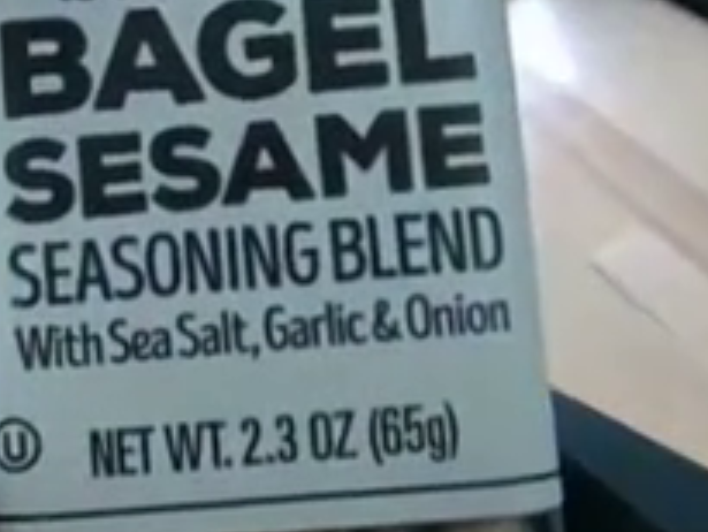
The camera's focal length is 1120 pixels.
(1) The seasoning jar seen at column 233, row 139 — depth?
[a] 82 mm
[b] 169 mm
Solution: a
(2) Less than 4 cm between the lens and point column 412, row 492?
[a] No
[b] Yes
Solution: a
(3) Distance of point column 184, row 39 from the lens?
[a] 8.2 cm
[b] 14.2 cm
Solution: a
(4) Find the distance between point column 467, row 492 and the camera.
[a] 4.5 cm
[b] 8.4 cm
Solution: b
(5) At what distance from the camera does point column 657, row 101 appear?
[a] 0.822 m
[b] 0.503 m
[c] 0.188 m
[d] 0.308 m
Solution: b
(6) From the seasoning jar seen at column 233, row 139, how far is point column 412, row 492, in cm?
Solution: 2.9 cm
